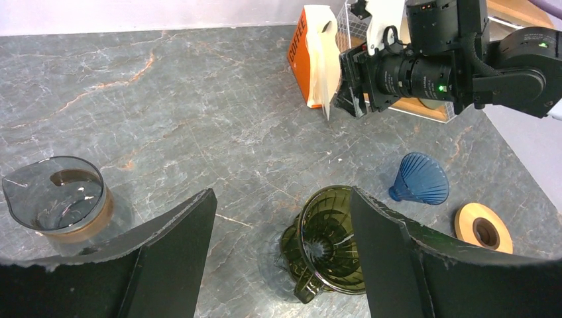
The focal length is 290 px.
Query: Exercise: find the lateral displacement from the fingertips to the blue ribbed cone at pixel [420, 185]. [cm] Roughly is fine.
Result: 24cm right
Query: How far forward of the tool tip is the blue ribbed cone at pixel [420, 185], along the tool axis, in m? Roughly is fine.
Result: around 0.20m
